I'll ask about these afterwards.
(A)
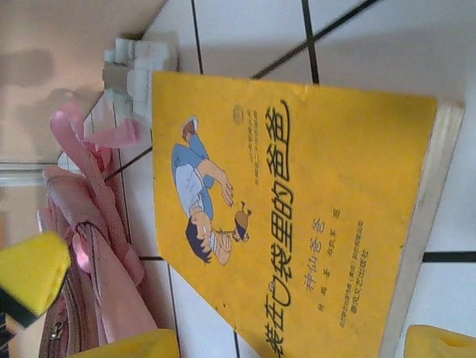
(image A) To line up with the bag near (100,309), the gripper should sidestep left.
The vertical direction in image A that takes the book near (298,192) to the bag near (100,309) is down.
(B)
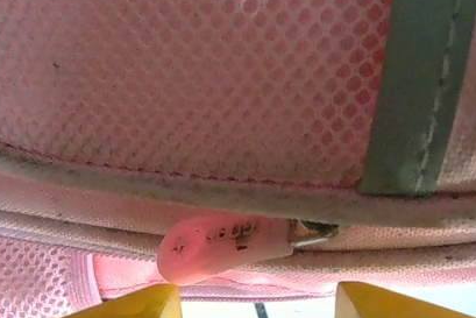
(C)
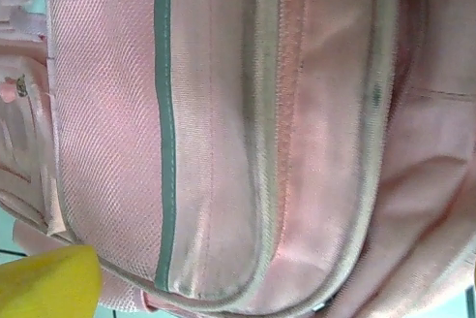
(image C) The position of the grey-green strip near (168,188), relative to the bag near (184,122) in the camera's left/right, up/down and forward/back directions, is 0.9 centimeters to the left, 2.8 centimeters down and 1.1 centimeters forward.
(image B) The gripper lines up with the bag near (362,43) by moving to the right.
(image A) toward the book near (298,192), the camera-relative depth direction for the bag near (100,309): closer
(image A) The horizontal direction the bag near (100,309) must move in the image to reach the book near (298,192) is right.
